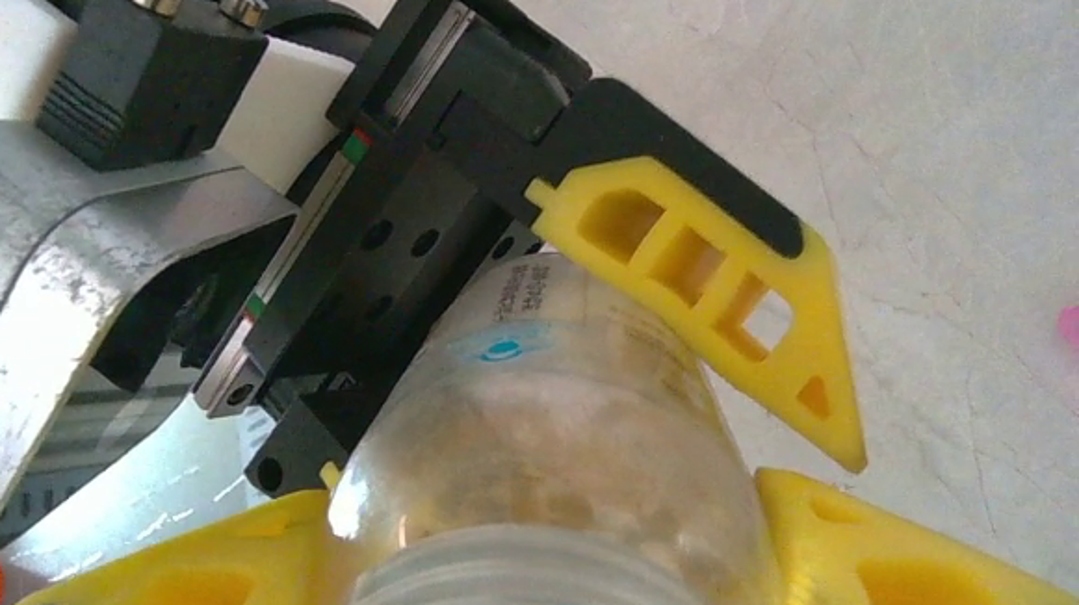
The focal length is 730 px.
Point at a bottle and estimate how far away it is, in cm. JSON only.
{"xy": [548, 524], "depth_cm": 6.5}
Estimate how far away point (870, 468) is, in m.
0.29
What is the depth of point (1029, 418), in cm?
27.1
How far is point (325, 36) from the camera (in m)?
0.15
